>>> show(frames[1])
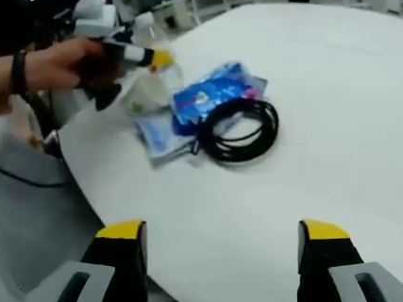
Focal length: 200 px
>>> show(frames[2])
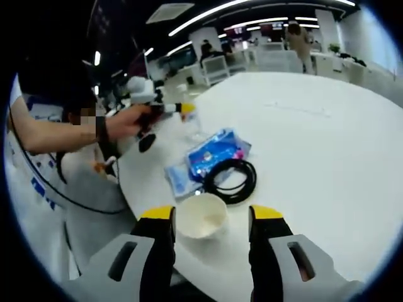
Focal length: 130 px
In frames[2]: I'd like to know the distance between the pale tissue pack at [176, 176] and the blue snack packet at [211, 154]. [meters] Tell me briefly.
Roughly 0.100 metres.

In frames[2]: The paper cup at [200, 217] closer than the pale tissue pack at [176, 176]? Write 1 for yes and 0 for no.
1

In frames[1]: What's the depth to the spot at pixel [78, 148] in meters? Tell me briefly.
I'd estimate 0.386 metres.

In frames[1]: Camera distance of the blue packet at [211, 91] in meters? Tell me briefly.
It's about 0.310 metres away.

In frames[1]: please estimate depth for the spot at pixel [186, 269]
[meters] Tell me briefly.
0.171 metres, roughly.

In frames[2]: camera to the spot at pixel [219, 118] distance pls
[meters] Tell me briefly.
It's about 0.499 metres away.

